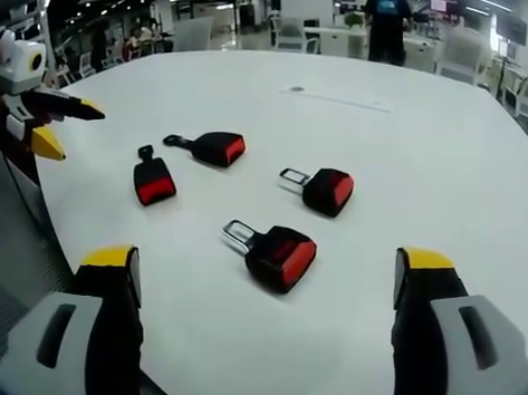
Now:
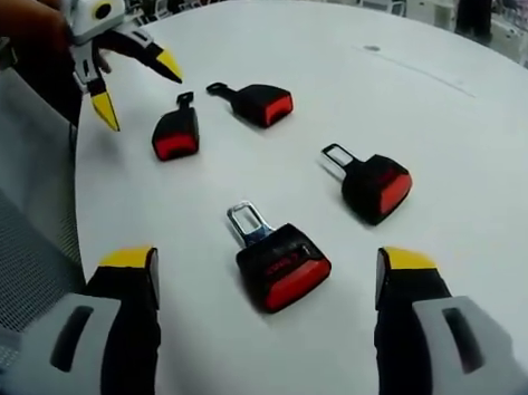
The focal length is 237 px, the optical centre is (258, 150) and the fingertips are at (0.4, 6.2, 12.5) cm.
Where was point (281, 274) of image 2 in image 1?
[285, 257]
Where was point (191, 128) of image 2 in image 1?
[168, 174]
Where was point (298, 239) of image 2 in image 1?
[289, 232]
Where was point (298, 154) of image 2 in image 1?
[259, 182]
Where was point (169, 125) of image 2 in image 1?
[146, 173]
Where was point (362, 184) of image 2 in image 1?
[316, 191]
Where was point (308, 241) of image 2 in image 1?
[296, 232]
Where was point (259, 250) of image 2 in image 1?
[262, 246]
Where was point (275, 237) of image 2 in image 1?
[269, 235]
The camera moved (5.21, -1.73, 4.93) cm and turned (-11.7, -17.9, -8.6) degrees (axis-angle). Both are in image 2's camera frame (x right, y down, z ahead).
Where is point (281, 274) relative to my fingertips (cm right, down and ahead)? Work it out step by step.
Same point in image 1: (285, 257)
Lens distortion: noticeable, but triangulation still works here
Without the rotation = (285, 257) rotated by (11.7, 17.9, 8.6) degrees = (347, 217)
Shift in x = 347 - 281 = 66 px
Pixels from centre = 347 - 258 = 89 px
Depth = (focal length · move right - pixels from centre · move ahead) / shift = (237 · 5.21 - 89 · 4.93) / 66 = (1234.77 - 438.77) / 66 = 796 / 66 = 12.1 cm
Right of the camera ≈ 1.3 cm
Down from the camera ≈ 7.1 cm
Offset = (right, down, depth) - fingertips = (1.3, 7.1, 12.1) - (0.4, 6.2, 12.5) = (0.9, 0.9, -0.4) cm
Between the fingers? yes
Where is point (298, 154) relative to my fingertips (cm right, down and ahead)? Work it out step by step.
Same point in image 1: (259, 182)
Lens distortion: small
Without the rotation = (259, 182) rotated by (11.7, 17.9, 8.6) degrees = (334, 139)
Shift in x = 334 - 298 = 36 px
Pixels from centre = 334 - 258 = 76 px
Depth = (focal length · move right - pixels from centre · move ahead) / shift = (237 · 5.21 - 76 · 4.93) / 36 = (1234.77 - 374.68) / 36 = 860.09 / 36 = 23.9 cm
Right of the camera = (x - centre x) · depth / focal length = (298 - 258) · 23.9 / 237 = 4.0 cm
Down from the camera = (y - centre y) · depth / focal length = (154 - 150) · 23.9 / 237 = 0.4 cm
Offset = (right, down, depth) - fingertips = (4.0, 0.4, 23.9) - (0.4, 6.2, 12.5) = (3.6, -5.8, 11.4) cm
Between the fingers? no
